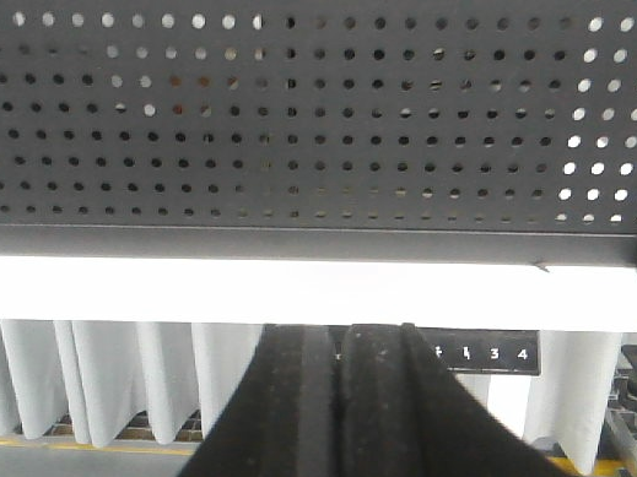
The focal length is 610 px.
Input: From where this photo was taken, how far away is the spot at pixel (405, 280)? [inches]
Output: 14.7 inches.
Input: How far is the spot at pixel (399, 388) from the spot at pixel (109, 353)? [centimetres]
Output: 129.8 centimetres.
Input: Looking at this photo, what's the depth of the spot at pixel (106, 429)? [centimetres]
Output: 134.3 centimetres.
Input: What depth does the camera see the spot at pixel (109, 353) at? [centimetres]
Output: 129.1 centimetres.
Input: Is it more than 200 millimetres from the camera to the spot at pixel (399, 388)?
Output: No.
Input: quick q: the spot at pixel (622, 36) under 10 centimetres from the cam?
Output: No.
